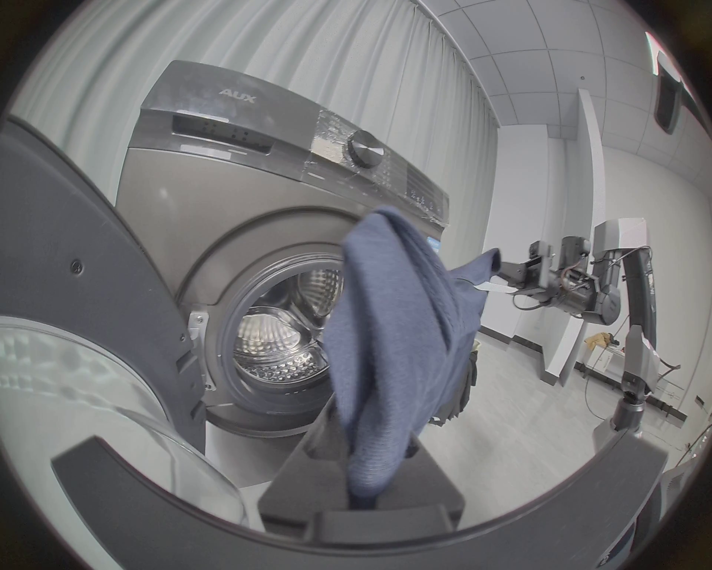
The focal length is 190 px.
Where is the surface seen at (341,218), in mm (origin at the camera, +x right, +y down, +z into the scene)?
(-22, -102, 285)

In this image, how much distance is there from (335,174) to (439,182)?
136.1 centimetres

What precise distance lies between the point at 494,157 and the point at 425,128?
5.602 ft

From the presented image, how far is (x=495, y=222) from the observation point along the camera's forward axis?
2019 millimetres

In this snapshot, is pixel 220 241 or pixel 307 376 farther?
pixel 307 376

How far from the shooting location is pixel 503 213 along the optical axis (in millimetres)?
1948

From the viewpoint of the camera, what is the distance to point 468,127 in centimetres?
135.7

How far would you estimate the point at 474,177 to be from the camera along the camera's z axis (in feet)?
5.264

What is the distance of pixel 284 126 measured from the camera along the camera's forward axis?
0.603 ft

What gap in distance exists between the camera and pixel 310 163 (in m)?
0.222

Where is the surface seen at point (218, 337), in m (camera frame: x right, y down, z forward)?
(-0.188, 0.073, 0.223)

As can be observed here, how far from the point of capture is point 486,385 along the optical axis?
41.47 inches

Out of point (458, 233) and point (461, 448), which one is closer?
point (461, 448)

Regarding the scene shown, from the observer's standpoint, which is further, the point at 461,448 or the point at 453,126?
the point at 453,126

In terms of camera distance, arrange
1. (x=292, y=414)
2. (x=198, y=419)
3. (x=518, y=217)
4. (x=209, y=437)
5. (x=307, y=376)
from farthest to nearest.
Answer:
(x=518, y=217) → (x=307, y=376) → (x=292, y=414) → (x=209, y=437) → (x=198, y=419)

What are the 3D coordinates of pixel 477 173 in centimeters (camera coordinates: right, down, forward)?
(128.3, -116.5, 163.9)

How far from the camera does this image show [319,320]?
669 mm

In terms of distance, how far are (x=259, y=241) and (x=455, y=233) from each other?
70.41 inches

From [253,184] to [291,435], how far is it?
475 millimetres

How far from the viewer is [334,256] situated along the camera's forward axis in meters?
0.299

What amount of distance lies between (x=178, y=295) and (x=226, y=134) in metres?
0.194

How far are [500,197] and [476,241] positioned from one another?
75.4 cm

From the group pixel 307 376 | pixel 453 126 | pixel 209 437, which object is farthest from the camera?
pixel 453 126
